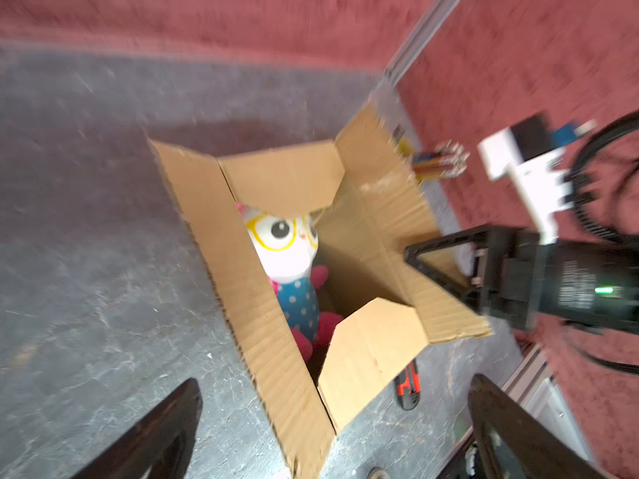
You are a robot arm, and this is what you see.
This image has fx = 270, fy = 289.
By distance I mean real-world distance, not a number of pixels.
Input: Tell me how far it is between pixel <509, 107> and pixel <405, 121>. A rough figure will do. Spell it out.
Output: Twenty-two centimetres
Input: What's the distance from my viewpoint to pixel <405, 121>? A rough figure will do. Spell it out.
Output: Sixty-six centimetres
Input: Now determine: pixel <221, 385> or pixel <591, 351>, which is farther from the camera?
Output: Pixel <591, 351>
